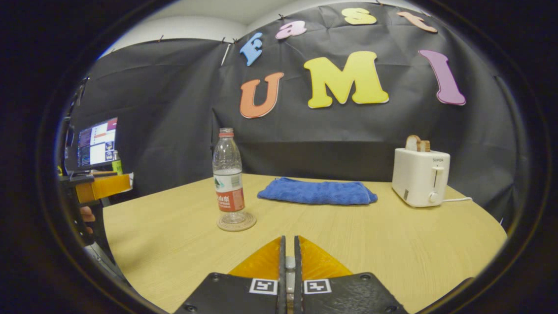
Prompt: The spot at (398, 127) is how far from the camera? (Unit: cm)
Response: 45.7 cm

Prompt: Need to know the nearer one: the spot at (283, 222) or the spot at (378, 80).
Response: The spot at (283, 222)

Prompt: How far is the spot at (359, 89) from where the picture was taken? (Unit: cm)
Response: 54.2 cm

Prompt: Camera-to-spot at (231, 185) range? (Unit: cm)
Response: 29.5 cm

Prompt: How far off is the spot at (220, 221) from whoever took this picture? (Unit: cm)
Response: 31.2 cm

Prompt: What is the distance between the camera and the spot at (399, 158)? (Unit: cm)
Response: 40.2 cm

